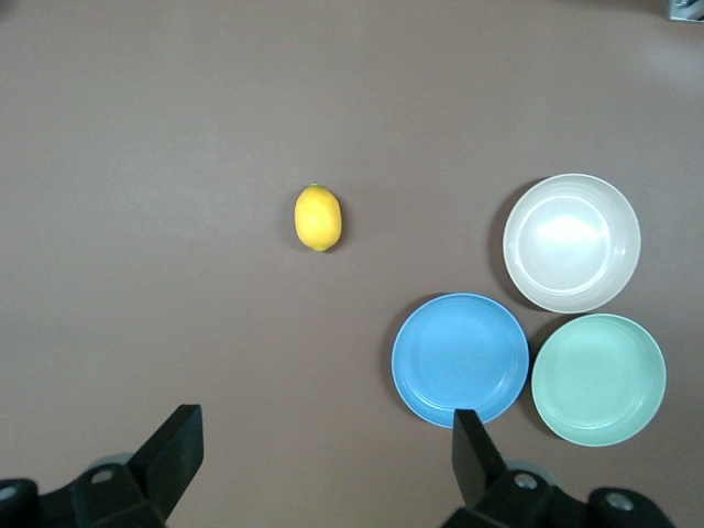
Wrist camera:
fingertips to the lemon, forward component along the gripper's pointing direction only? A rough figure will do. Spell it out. Three hundred eighty-nine millimetres.
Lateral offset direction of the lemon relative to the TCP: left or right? Left.
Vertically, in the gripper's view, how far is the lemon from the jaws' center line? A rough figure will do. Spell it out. Up ninety-four millimetres.
